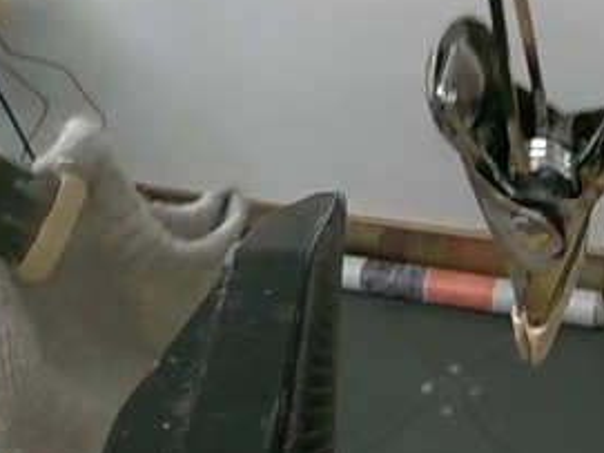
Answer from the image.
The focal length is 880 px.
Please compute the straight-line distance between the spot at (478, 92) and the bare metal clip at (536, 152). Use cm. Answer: approximately 1.2 centimetres
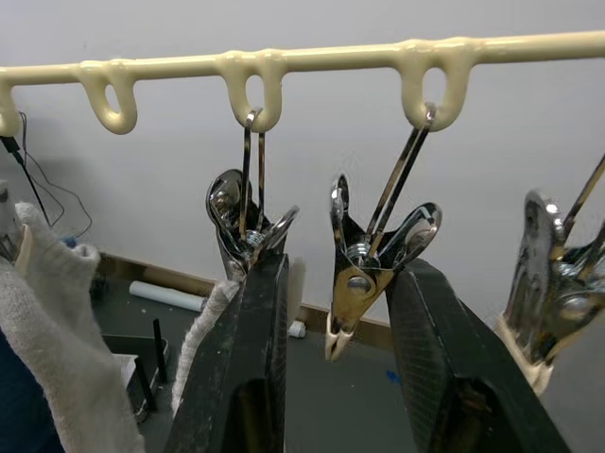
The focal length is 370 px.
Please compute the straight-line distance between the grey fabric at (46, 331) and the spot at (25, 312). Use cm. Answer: approximately 1.2 centimetres
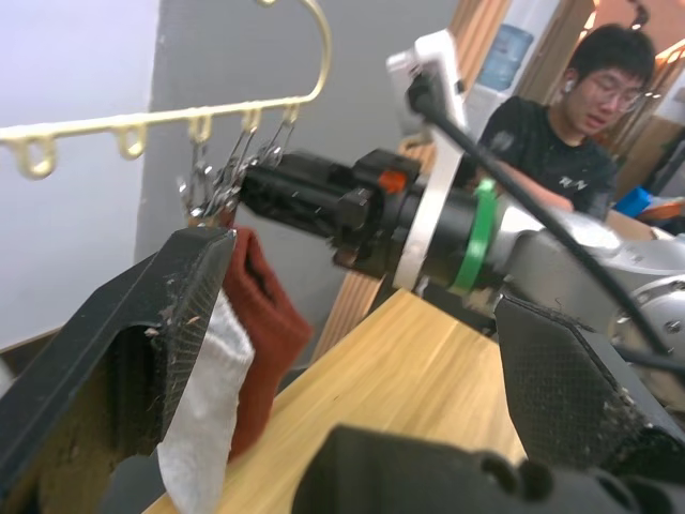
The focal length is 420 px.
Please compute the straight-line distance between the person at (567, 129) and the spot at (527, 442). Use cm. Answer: approximately 116.5 centimetres
